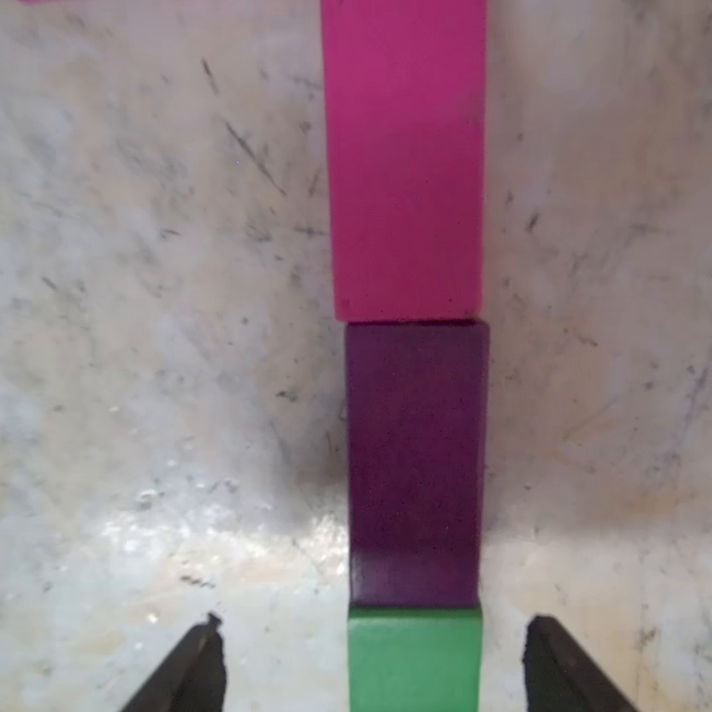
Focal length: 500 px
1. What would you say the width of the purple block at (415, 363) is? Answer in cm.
~2.8 centimeters
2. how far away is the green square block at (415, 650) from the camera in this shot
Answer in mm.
~111 millimeters
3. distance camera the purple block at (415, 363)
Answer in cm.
~10.0 centimeters
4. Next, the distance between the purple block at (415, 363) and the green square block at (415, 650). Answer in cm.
~6.0 centimeters
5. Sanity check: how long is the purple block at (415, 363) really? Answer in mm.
~59 millimeters
